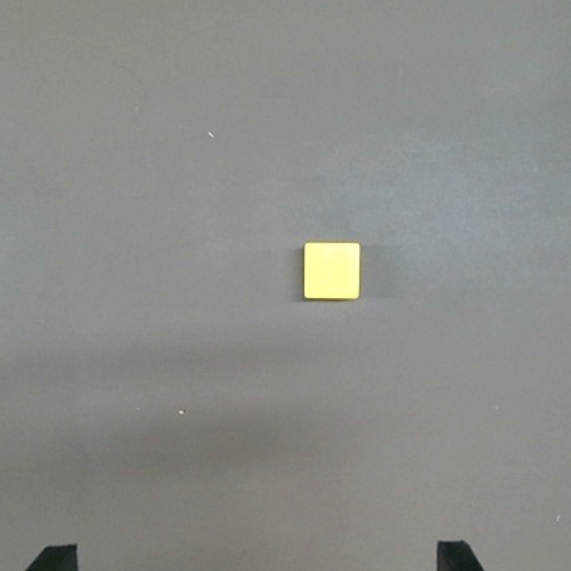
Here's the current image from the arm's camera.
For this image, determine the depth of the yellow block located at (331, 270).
54.3 cm
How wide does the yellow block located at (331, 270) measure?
5.3 cm
